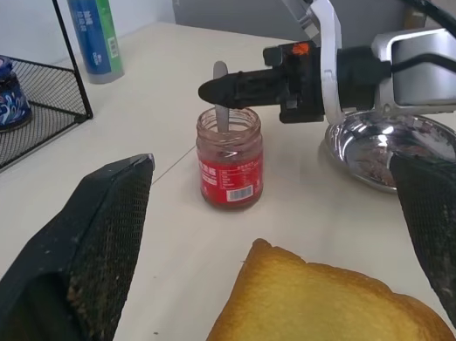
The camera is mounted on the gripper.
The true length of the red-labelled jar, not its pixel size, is 9 cm.
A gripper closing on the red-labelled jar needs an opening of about 5 cm.
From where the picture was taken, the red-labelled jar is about 28 cm away.
